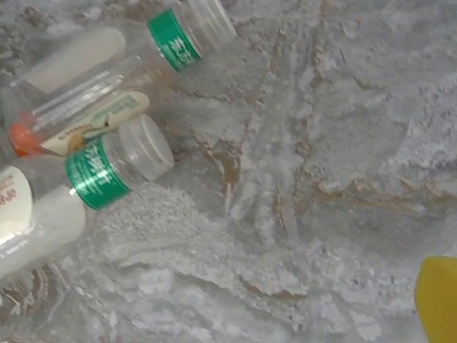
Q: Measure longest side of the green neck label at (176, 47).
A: 3.6 centimeters
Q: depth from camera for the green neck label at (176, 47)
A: 27.2 centimeters
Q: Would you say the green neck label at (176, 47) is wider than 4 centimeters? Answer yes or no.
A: no
